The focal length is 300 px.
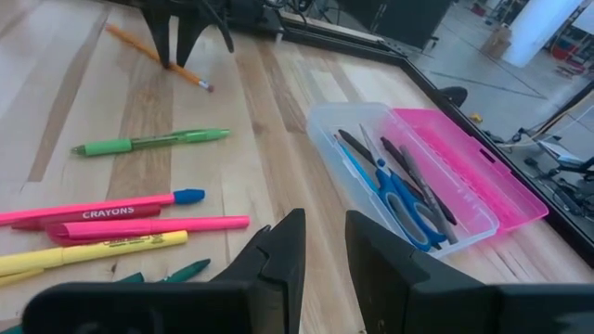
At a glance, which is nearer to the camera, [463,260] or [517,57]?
[463,260]

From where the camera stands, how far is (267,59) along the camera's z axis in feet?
1.634

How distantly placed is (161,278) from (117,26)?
38.9 cm

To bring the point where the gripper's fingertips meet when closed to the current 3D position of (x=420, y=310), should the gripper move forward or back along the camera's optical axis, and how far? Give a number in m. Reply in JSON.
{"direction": "back", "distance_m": 0.054}

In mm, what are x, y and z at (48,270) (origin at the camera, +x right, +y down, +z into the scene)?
(-154, 63, 184)

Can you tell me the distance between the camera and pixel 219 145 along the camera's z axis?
31.6 centimetres

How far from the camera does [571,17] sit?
4.218 m

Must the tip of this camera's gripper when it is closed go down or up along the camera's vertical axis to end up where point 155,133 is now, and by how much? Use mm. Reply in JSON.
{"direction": "up", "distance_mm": 54}

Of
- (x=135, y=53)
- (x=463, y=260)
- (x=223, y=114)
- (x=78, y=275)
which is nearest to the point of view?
(x=78, y=275)

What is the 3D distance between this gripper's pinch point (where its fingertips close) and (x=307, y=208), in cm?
18.5

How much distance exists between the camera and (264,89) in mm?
428

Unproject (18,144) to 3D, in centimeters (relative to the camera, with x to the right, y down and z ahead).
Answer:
(-22.5, -2.0, 23.9)

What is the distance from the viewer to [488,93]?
3769 millimetres

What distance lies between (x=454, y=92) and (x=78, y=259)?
0.652 meters

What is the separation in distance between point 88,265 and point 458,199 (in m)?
0.346

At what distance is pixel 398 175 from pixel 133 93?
1.025ft

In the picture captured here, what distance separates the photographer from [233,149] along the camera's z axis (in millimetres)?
317

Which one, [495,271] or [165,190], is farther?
[495,271]

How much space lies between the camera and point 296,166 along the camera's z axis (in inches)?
13.08

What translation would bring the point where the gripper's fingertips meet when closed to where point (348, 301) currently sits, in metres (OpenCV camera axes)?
(0.029, 0.086, 0.128)

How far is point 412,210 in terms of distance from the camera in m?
0.307

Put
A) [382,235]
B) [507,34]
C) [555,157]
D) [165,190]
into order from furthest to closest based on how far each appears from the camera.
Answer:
1. [507,34]
2. [555,157]
3. [165,190]
4. [382,235]

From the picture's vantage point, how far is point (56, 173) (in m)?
0.232

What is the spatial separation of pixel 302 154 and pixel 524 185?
1.142 ft

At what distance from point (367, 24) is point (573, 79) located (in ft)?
9.157

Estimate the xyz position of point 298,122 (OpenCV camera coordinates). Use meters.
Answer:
(0.000, -0.061, 0.396)

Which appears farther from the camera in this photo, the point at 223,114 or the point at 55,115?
the point at 223,114
